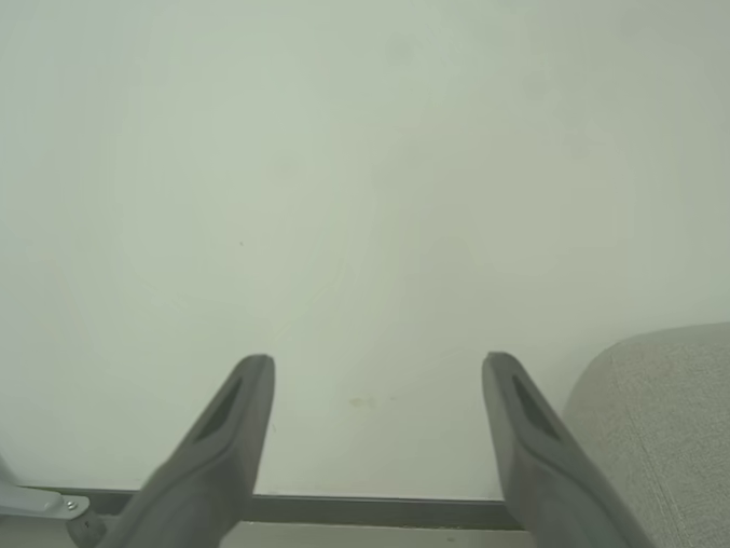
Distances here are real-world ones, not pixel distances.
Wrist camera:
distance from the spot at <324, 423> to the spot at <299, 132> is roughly 351 mm
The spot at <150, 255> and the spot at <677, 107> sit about 565 mm from each other.
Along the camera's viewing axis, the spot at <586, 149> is 494 mm out.
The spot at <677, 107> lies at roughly 465 mm from the camera.
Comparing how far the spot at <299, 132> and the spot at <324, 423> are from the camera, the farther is the spot at <324, 423>.
